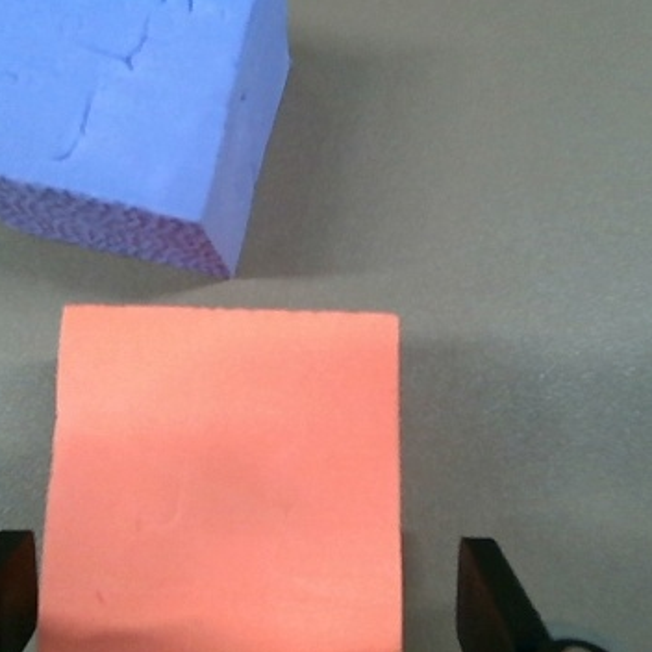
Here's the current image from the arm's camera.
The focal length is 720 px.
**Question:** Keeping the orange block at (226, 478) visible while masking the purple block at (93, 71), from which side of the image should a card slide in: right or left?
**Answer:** left

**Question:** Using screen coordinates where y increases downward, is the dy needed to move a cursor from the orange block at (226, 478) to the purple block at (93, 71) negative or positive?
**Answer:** negative

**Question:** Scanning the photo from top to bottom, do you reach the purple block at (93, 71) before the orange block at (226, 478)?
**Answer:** yes

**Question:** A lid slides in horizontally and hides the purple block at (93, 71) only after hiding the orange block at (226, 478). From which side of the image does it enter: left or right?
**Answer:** right

